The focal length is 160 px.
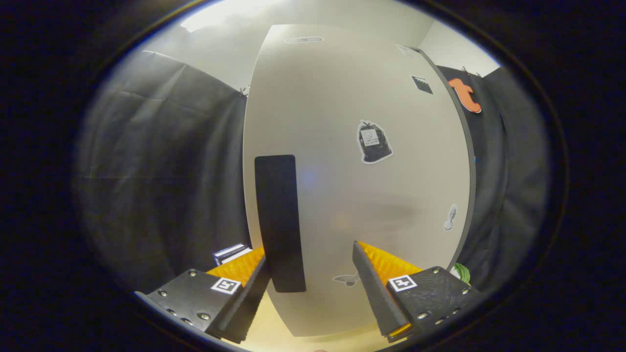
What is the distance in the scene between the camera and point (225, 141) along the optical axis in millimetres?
836

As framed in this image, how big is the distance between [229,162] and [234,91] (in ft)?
2.044

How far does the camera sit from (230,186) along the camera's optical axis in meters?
0.860

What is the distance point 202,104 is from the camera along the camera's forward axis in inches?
24.89

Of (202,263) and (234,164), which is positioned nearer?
(202,263)

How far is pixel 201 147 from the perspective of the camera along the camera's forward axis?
67.4 centimetres

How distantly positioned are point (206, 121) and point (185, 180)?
408mm

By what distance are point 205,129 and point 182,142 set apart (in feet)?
0.577

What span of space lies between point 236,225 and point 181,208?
38.2cm

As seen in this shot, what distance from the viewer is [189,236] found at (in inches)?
21.60

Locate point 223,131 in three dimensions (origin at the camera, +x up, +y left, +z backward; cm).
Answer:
(36.2, 57.9, -82.0)

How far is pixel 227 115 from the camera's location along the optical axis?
0.842m

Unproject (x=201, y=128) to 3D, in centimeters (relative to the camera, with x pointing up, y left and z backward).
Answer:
(34.0, 63.6, -66.1)

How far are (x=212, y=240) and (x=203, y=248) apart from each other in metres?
0.084

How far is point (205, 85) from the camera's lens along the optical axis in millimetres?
608

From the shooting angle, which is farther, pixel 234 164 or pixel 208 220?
pixel 234 164

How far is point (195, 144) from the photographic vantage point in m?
0.635

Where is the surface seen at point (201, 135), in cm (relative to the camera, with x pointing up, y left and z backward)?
(29.4, 62.7, -66.9)

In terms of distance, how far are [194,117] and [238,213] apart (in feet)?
2.316

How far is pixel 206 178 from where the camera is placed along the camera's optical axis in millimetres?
704
